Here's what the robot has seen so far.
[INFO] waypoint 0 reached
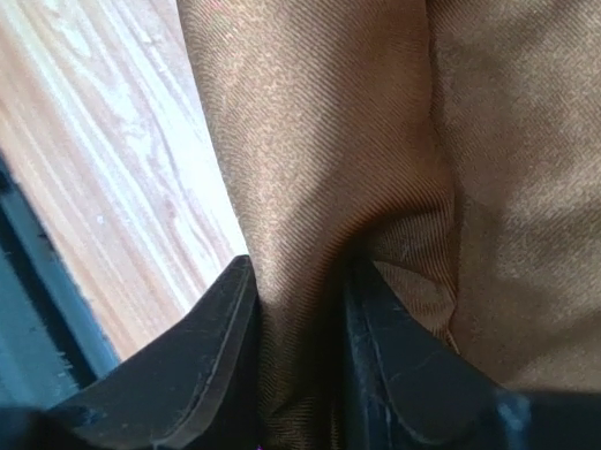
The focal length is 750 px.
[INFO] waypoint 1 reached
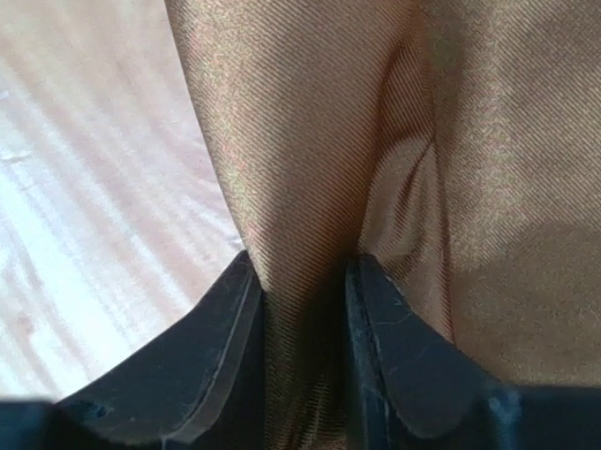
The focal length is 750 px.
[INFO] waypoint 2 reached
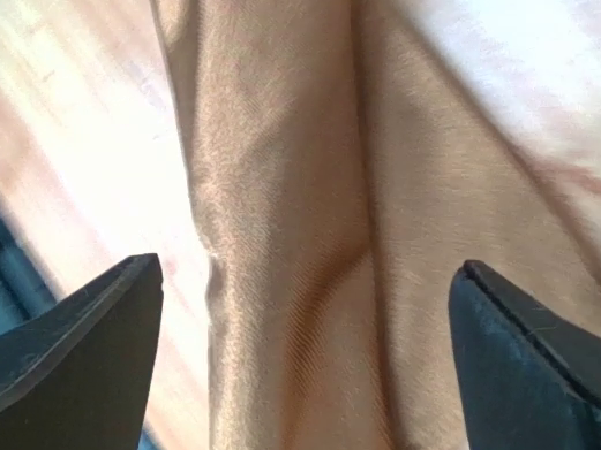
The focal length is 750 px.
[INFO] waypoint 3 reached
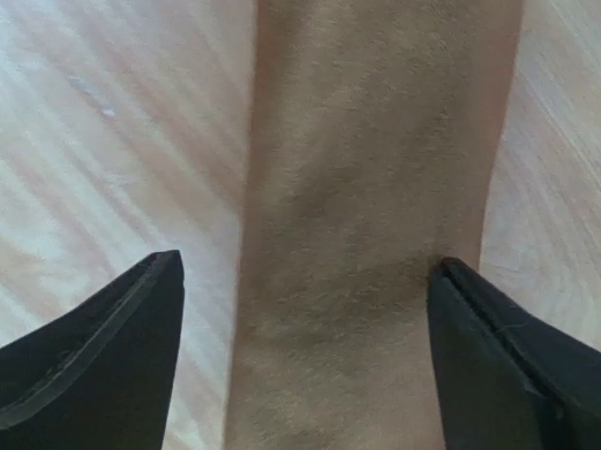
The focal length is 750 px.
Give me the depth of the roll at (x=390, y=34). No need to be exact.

6 inches

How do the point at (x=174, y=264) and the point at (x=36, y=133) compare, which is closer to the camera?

the point at (x=174, y=264)

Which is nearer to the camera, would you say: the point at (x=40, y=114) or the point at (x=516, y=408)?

the point at (x=516, y=408)

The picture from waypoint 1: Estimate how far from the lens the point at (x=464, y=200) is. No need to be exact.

6 inches

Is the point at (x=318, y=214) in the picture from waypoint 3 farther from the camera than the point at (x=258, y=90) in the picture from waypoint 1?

yes

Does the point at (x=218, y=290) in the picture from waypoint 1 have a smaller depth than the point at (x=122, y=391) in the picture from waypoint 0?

no

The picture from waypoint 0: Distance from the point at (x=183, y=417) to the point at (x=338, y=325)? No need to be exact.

2 inches

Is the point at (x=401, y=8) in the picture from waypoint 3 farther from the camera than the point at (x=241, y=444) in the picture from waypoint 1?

yes

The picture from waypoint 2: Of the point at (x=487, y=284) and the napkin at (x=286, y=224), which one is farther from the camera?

the napkin at (x=286, y=224)

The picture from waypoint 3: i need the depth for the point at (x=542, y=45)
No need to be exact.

7 inches

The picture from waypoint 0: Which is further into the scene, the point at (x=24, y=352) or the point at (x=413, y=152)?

the point at (x=24, y=352)

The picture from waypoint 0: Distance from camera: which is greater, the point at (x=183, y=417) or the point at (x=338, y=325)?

the point at (x=338, y=325)

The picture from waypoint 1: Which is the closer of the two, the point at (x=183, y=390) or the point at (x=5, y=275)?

the point at (x=183, y=390)

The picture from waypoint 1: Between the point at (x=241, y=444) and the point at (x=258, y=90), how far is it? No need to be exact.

2 inches

